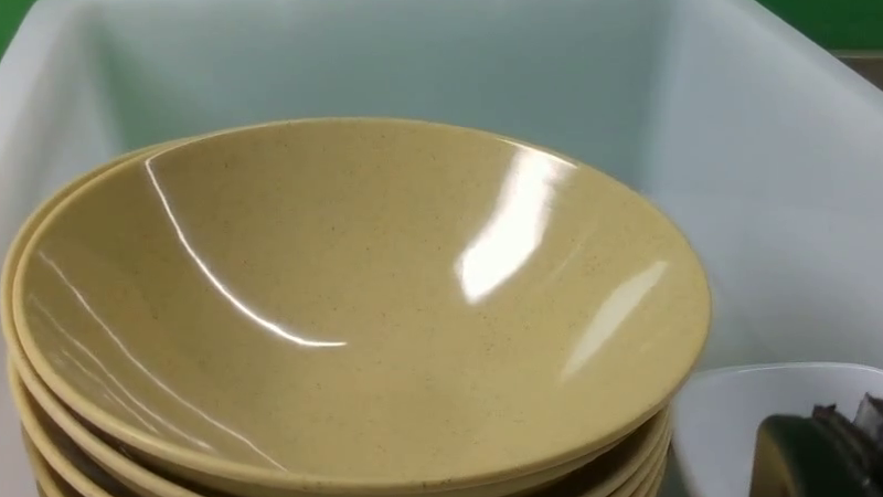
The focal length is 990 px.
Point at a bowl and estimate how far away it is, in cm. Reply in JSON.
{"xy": [364, 310], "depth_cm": 41.0}
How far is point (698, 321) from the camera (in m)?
0.308
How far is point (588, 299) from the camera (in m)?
0.372
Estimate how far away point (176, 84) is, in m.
0.562
